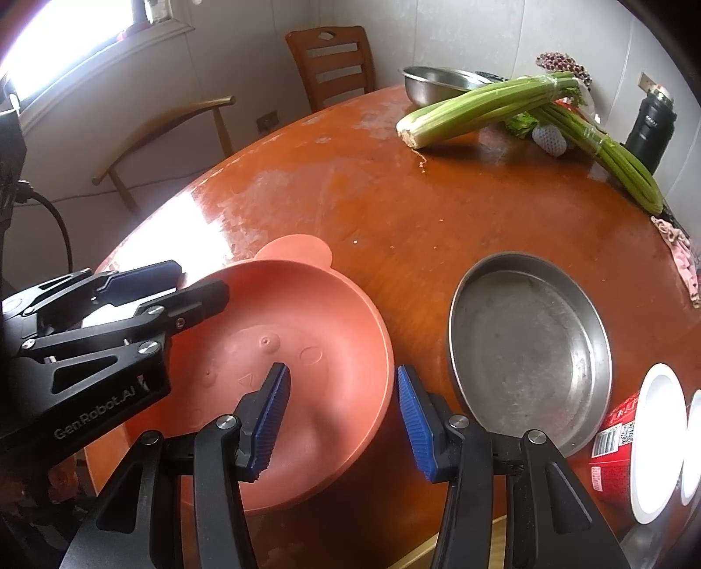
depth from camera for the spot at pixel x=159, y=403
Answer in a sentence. The spot at pixel x=159, y=403 sits about 12.2 centimeters away.
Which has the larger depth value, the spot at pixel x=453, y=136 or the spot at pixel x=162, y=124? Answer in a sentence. The more distant is the spot at pixel x=162, y=124.
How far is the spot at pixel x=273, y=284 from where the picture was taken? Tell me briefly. 15.8 centimeters.
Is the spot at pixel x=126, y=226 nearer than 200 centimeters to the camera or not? yes
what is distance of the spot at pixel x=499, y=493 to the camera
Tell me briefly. Looks like 10.4 centimeters.
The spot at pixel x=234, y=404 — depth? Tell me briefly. 13.4 centimeters from the camera.
